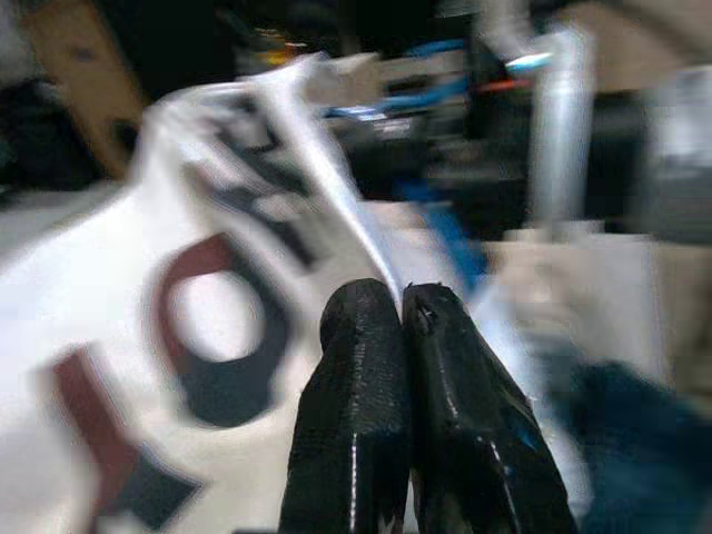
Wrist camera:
Quick one: depth of the point at 247,280? The depth is 0.146 meters.
Depth estimate for the point at 426,285, please. 0.080 meters or so.
Checking: how far is the point at 388,343 from my camera right now? Roughly 0.070 meters from the viewpoint.
Depth of the point at 431,506 from the viewer? Somewhere near 0.062 meters.
camera to the point at 458,364 distance pls Looks like 0.065 meters.
I'm wondering how far the point at 183,424 is from the point at 326,416. Straight line: 0.102 meters.
How much distance lies between the point at 426,285 and the point at 388,343, point to point? 0.015 meters
